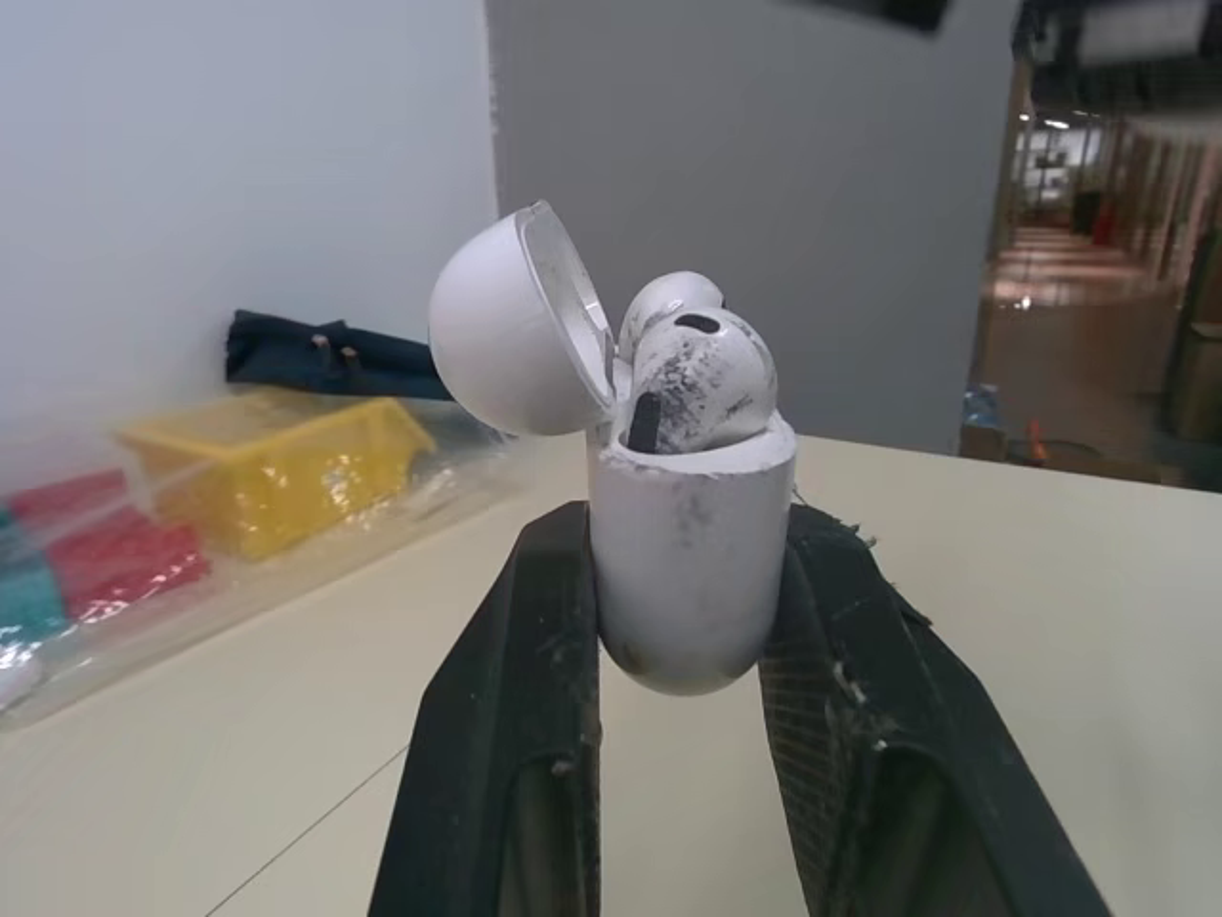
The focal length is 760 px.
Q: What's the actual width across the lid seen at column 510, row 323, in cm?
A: About 1.8 cm.
